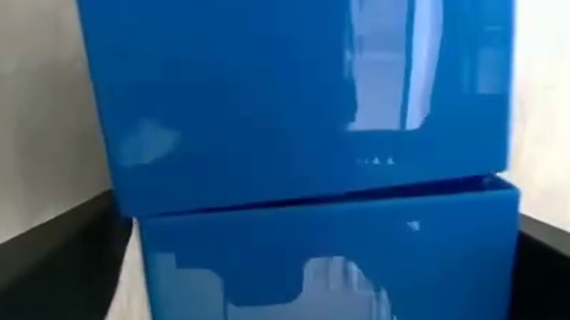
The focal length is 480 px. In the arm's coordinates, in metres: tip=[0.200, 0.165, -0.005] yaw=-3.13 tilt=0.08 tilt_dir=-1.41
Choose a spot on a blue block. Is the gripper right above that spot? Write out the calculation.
Blue block: at (297, 149)
Spot straight below the gripper: (294, 217)
Error right in the picture ≈ -0.003 m
Error up in the picture ≈ 0.025 m
Picture right, in the arm's axes = (cos(yaw), sin(yaw)) = (cos(-3.13), sin(-3.13)) = (-1.000, -0.012)
Picture up, in the arm's axes = (-sin(yaw), cos(yaw)) = (0.012, -1.000)
Move = error right × picture right + error up × picture up = -0.003 × (-1.000, -0.012) + 0.025 × (0.012, -1.000) = (0.003, -0.025) m
Target = tip + move = (0.200, 0.165) + (0.003, -0.025) = (0.203, 0.140) m
Length of the move = √(0.003² + (-0.025)²) = 0.025 m
Lined up (within 0.02 m)? 0.025 ≥ 0.02, so no
